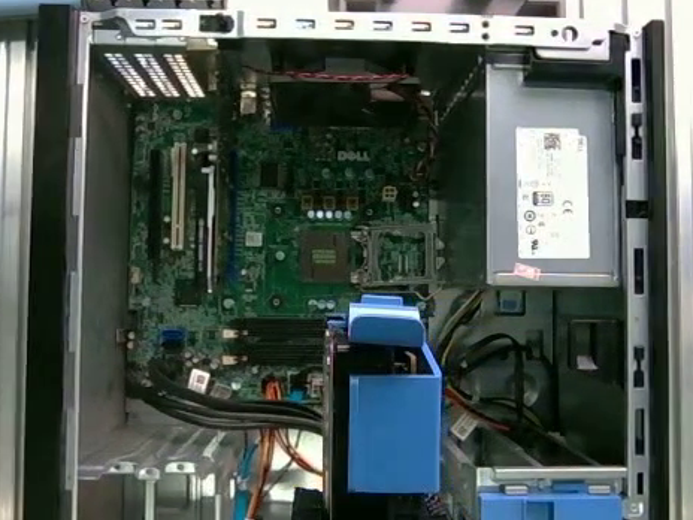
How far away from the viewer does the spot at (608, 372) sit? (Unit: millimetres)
346mm from the camera.

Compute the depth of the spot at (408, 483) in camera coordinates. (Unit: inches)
4.9in, roughly.

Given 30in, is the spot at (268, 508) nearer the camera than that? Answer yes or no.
yes

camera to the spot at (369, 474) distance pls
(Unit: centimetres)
Approximately 12.5cm.

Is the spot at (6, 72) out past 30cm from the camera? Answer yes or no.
yes

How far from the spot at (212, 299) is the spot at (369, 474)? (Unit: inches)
I'd say 14.5in.

